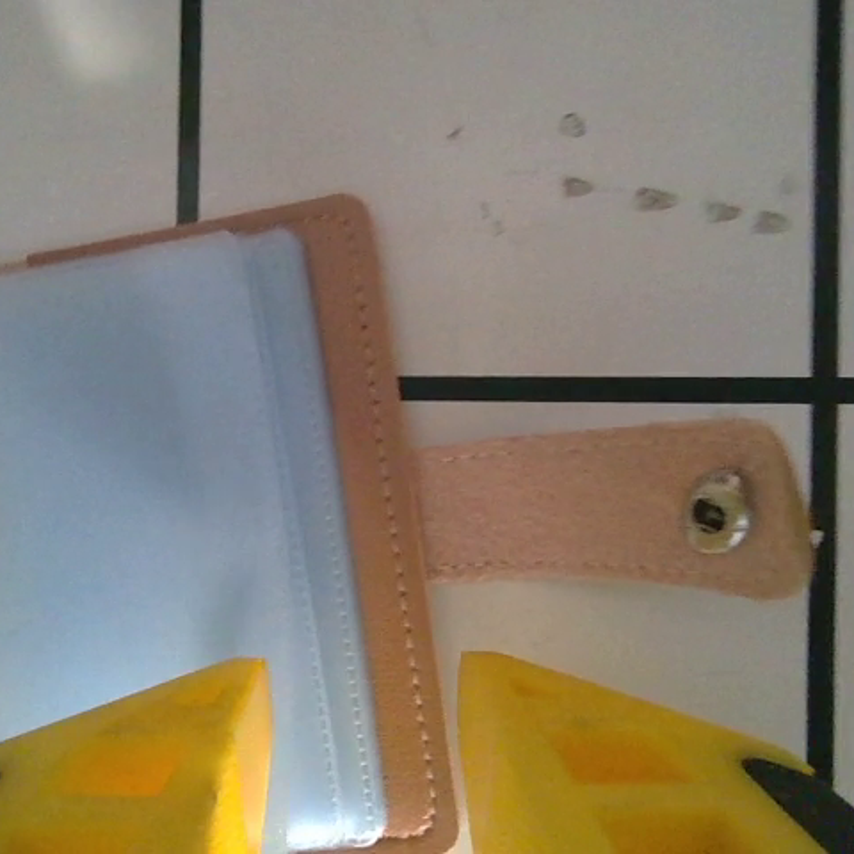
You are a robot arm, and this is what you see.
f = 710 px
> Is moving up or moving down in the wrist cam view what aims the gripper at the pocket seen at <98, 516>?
up
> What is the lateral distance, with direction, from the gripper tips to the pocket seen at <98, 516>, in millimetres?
42mm to the left
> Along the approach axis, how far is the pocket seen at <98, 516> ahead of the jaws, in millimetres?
approximately 27mm
